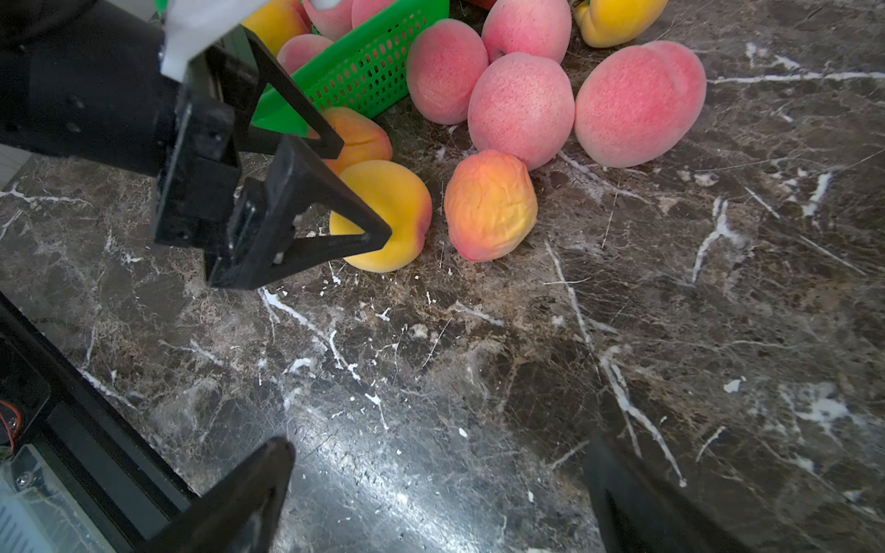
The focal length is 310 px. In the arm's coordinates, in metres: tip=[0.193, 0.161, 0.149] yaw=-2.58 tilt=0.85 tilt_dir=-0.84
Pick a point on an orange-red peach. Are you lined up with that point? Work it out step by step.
Orange-red peach: pixel (490, 202)
Spot straight below the gripper: (479, 422)
Offset right in the picture ~ 0.019 m
Offset up in the picture ~ 0.129 m
Picture right, in the arm's axes = (cos(yaw), sin(yaw)) = (cos(-2.58), sin(-2.58)) = (-0.846, -0.533)
Picture up, in the arm's axes = (-sin(yaw), cos(yaw)) = (0.533, -0.846)
Move = offset right * picture right + offset up * picture up = 0.019 * (-0.846, -0.533) + 0.129 * (0.533, -0.846) = (0.053, -0.119) m
New position = tip + move = (0.193, 0.161) + (0.053, -0.119) = (0.246, 0.042) m
Distance to move = sqrt(0.053**2 + (-0.119)**2) = 0.130 m
Lined up (within 0.02 m)? 0.130 >= 0.02, so no
